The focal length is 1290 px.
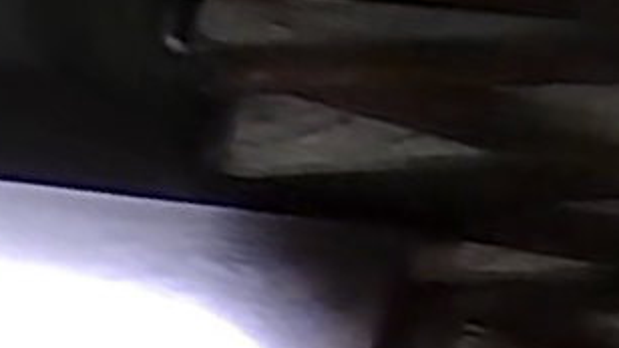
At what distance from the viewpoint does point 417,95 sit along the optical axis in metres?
0.917

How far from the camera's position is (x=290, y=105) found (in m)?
0.976

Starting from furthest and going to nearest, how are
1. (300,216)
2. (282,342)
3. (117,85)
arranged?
(117,85), (300,216), (282,342)

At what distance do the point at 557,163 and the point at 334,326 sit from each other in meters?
0.244

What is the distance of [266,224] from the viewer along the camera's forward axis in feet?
2.785

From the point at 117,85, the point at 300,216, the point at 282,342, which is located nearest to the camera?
the point at 282,342

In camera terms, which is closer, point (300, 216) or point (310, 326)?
point (310, 326)

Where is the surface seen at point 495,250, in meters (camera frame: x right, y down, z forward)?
(0.136, 0.056, 0.960)

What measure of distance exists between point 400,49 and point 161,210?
7.94 inches

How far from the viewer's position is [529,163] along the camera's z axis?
0.908 meters

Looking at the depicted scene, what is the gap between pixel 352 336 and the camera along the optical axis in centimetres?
75.1

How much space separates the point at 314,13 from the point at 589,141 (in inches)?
8.18

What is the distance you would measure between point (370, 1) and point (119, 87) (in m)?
0.737

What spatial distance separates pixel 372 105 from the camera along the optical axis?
0.933 meters

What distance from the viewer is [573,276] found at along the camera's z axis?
3.163ft

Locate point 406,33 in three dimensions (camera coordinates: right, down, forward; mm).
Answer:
(70, -101, 948)

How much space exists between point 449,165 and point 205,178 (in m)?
0.169

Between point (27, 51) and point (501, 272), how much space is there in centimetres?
77.8

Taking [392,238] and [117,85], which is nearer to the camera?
[392,238]

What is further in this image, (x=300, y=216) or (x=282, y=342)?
(x=300, y=216)

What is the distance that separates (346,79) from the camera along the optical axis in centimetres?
90.1

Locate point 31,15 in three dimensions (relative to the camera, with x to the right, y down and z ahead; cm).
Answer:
(-32.0, -18.3, 147.9)

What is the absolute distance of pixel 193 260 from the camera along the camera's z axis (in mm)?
805
